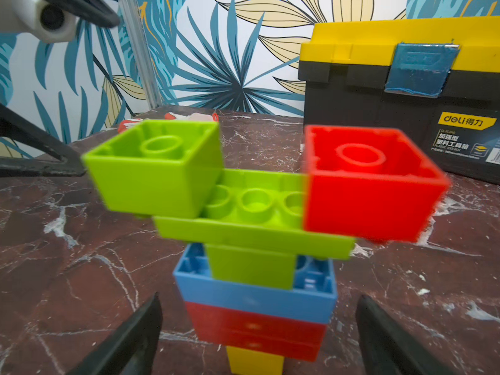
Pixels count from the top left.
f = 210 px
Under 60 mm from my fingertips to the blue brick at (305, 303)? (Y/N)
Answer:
Y
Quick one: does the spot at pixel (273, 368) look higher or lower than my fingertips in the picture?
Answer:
lower
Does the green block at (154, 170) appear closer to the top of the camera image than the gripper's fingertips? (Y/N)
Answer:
Y
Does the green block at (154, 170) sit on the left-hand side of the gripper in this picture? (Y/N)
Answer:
Y
